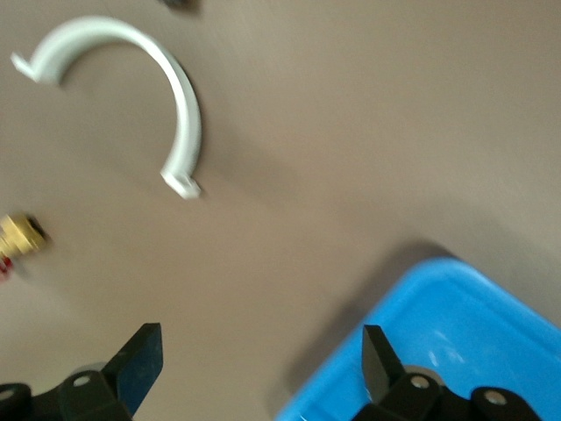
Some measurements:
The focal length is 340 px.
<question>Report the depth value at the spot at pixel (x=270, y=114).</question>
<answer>approx. 29.7cm</answer>
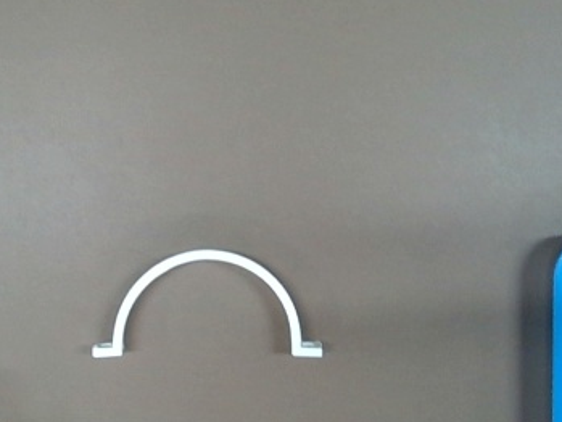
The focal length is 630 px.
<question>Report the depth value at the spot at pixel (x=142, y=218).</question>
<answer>approx. 54.2cm</answer>
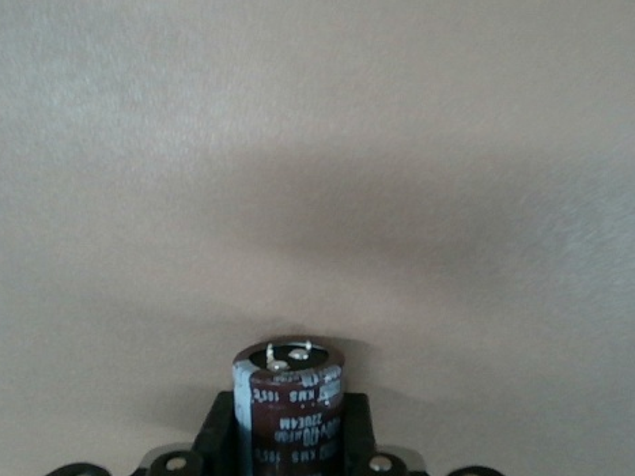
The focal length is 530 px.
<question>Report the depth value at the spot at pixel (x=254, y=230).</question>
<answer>approx. 15.7cm</answer>
